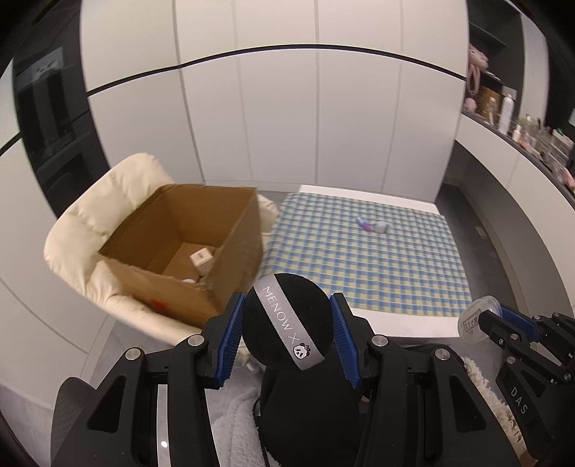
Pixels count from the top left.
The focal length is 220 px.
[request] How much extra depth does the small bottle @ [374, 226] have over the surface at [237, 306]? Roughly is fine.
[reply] 52 centimeters
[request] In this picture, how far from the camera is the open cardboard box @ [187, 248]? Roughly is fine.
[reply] 66 centimeters
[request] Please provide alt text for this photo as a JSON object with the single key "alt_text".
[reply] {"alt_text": "Wide-angle view of a checked work surface with an open brown box to its left, white panels behind it and black robotic parts in the foreground."}
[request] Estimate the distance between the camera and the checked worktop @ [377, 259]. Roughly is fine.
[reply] 56 centimeters
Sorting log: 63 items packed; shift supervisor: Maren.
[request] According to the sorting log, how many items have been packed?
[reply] 63 items.
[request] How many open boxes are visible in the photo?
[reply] One open box.
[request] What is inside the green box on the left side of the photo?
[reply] The box is brown; a small whitish object.
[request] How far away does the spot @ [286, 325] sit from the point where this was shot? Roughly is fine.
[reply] 10 centimeters
